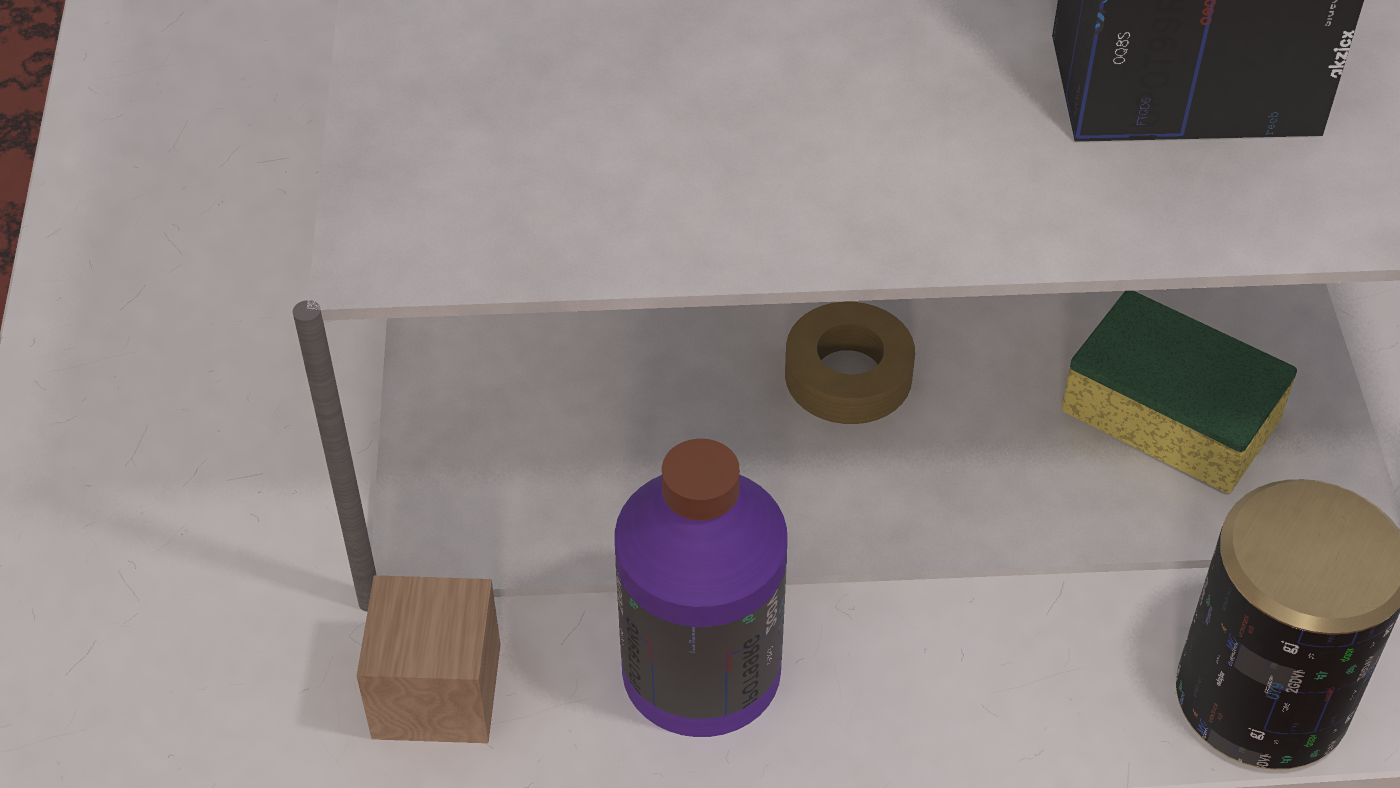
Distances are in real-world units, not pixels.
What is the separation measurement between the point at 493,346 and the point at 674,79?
208 mm

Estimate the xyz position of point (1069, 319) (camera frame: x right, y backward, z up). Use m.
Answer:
(0.183, -1.028, 0.037)

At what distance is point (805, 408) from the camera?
3.247 ft

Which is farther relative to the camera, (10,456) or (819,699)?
(10,456)

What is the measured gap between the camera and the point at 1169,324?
0.975 metres

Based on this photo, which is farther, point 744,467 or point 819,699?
point 744,467

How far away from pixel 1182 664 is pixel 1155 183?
0.207 meters

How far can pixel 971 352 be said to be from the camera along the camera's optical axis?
101.4cm

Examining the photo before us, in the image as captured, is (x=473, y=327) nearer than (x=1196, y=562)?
No

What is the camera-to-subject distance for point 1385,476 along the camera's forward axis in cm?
96.4

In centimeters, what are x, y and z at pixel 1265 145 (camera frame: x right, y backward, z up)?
(22.8, -83.7, 10.0)

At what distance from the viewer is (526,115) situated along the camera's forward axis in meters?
0.850

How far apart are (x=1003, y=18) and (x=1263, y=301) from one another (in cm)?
23.9

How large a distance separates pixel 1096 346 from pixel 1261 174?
0.523 ft

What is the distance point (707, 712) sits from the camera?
0.867 metres

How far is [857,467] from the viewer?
96.8cm

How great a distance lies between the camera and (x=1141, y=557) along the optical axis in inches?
36.79
